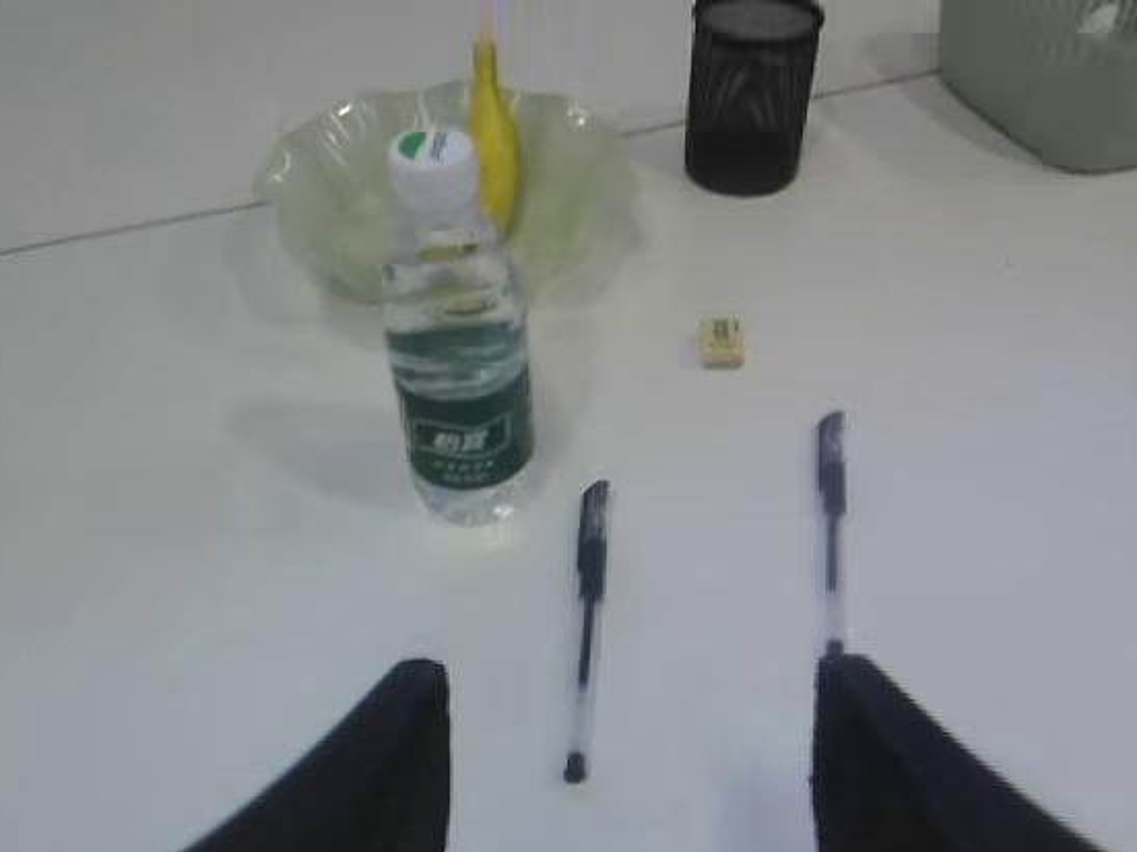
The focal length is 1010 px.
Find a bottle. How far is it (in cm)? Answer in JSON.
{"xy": [455, 310], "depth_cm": 39.5}
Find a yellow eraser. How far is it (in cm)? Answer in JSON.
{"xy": [721, 331], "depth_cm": 56.6}
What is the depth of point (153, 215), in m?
0.66
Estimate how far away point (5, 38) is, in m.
0.84
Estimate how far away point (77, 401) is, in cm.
53.5
